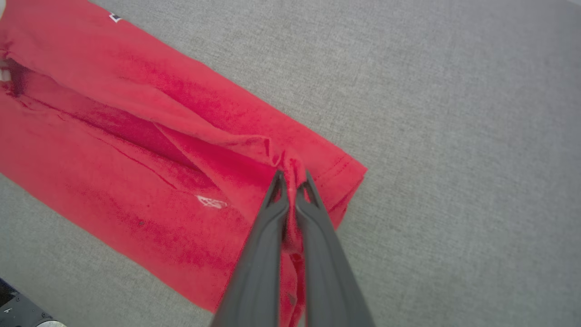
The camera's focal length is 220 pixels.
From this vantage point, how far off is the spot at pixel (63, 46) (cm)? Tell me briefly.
From the lens, the spot at pixel (63, 46) is about 17.6cm away.
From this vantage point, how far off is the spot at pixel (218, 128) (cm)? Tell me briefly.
From the lens, the spot at pixel (218, 128) is about 14.8cm away.
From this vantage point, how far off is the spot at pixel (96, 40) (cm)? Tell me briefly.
From the lens, the spot at pixel (96, 40) is about 17.7cm away.
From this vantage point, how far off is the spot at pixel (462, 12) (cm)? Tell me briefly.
From the lens, the spot at pixel (462, 12) is about 20.3cm away.
